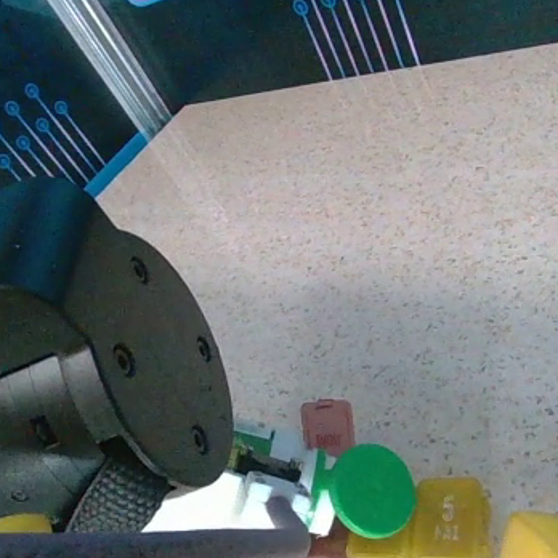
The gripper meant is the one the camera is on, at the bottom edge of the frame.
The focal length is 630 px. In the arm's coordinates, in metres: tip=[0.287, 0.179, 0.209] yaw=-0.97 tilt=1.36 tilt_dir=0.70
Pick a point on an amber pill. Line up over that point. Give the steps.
Amber pill: at (443, 521)
Where the gripper would land: below the image
Offset right in the image ≈ -0.003 m
Offset up in the image ≈ 0.099 m
Image right, in the arm's axes = (cos(yaw), sin(yaw)) = (cos(-0.97), sin(-0.97)) = (0.565, -0.825)
Image up, in the arm's axes = (-sin(yaw), cos(yaw)) = (0.825, 0.565)
Move = offset right * image right + offset up * image up = -0.003 * (0.565, -0.825) + 0.099 * (0.825, 0.565) = (0.080, 0.058) m
New position = tip + move = (0.287, 0.179) + (0.080, 0.058) = (0.367, 0.237) m
Distance to move = sqrt(0.080^2 + 0.058^2) = 0.099 m
Lined up before the move (within 0.02 m)? 0.099 >= 0.02, so no
